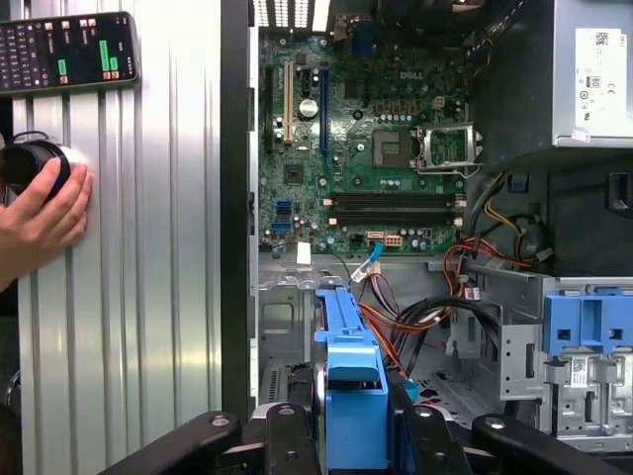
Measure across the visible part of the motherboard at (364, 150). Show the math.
Actual size ≈ 22.6 cm
Edges: (363, 249), (367, 47)
Size in the image = √((367 - 363)² + (249 - 47)²) = 202 px
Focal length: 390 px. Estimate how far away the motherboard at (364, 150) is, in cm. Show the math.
Distance from the camera = focal length × actual size / size in the image = 390 × 22.6 / 202 = 43.6 cm
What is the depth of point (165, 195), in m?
0.446
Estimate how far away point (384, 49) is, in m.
0.438
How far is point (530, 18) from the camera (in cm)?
33.5
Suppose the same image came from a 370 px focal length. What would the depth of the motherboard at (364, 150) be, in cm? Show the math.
Distance from the camera = focal length × actual size / size in the image = 370 × 22.6 / 202 = 41.4 cm
